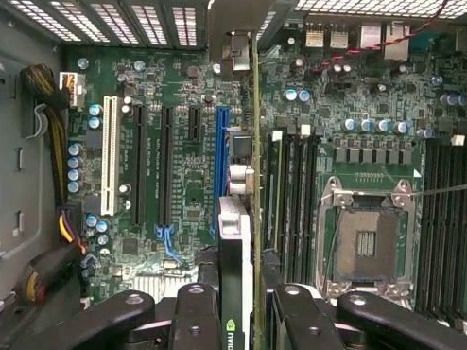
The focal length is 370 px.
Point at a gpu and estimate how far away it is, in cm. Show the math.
Pixel: (234, 293)
Edges: (219, 279), (252, 278)
Span in pixels = sqrt((252 - 219)**2 + (279 - 278)**2) = 33 px
True span ~ 1.1 cm
Distance = focal length * true span / span in pixels = 370 * 1.1 / 33 = 12.3 cm
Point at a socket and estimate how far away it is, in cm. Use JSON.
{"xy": [366, 245], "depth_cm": 28.8}
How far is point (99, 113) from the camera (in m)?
0.272
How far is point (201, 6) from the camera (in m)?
0.182
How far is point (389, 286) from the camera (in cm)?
28.6
